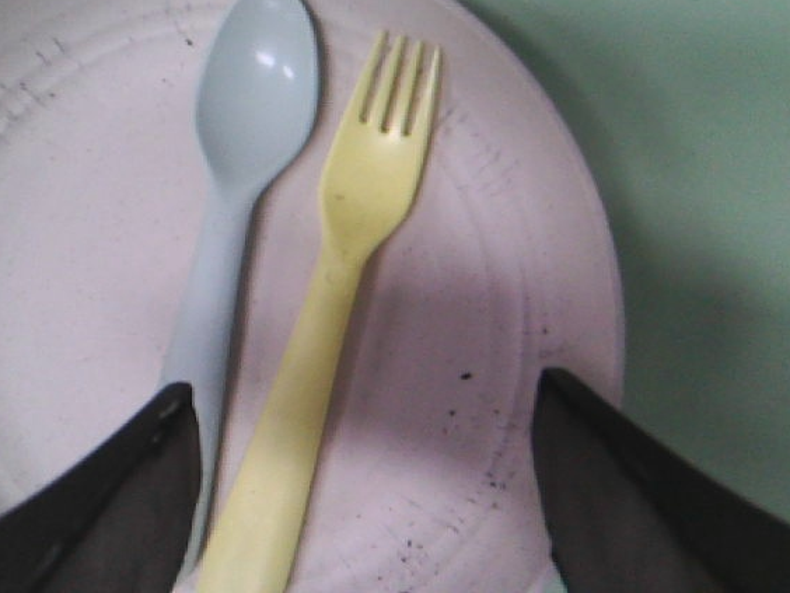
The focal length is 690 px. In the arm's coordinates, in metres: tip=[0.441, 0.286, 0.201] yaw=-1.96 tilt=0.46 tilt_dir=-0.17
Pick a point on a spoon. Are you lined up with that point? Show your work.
Spoon: pixel (257, 108)
Spot straight below the gripper: (405, 381)
Error right in the picture ≈ -0.036 m
Error up in the picture ≈ 0.072 m
Picture right, in the arm's axes = (cos(yaw), sin(yaw)) = (cos(-1.96), sin(-1.96)) = (-0.379, -0.925)
Picture up, in the arm's axes = (-sin(yaw), cos(yaw)) = (0.925, -0.379)
Move = error right · picture right + error up · picture up = -0.036 · (-0.379, -0.925) + 0.072 · (0.925, -0.379) = (0.080, 0.006) m
Goal = tip + move = (0.441, 0.286) + (0.080, 0.006) = (0.521, 0.292) m
Length of the move = √(0.080² + 0.006²) = 0.080 m
Lined up (within 0.02 m)? 0.080 ≥ 0.02, so no
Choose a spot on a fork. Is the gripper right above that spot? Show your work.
Fork: pixel (371, 175)
Spot straight below the gripper: (405, 381)
Error right in the picture ≈ -0.007 m
Error up in the picture ≈ 0.053 m
Picture right, in the arm's axes = (cos(yaw), sin(yaw)) = (cos(-1.96), sin(-1.96)) = (-0.379, -0.925)
Picture up, in the arm's axes = (-sin(yaw), cos(yaw)) = (0.925, -0.379)
Move = error right · picture right + error up · picture up = -0.007 · (-0.379, -0.925) + 0.053 · (0.925, -0.379) = (0.052, -0.014) m
Goal = tip + move = (0.441, 0.286) + (0.052, -0.014) = (0.493, 0.272) m
Length of the move = √(0.052² + (-0.014)²) = 0.054 m
Lined up (within 0.02 m)? 0.054 ≥ 0.02, so no
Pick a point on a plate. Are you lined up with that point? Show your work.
Plate: pixel (63, 175)
Spot straight below the gripper: (405, 381)
Error right in the picture ≈ -0.093 m
Error up in the picture ≈ 0.057 m
Picture right, in the arm's axes = (cos(yaw), sin(yaw)) = (cos(-1.96), sin(-1.96)) = (-0.379, -0.925)
Picture up, in the arm's axes = (-sin(yaw), cos(yaw)) = (0.925, -0.379)
Move = error right · picture right + error up · picture up = -0.093 · (-0.379, -0.925) + 0.057 · (0.925, -0.379) = (0.088, 0.064) m
Goal = tip + move = (0.441, 0.286) + (0.088, 0.064) = (0.529, 0.350) m
Length of the move = √(0.088² + 0.064²) = 0.109 m
Lined up (within 0.02 m)? 0.109 ≥ 0.02, so no
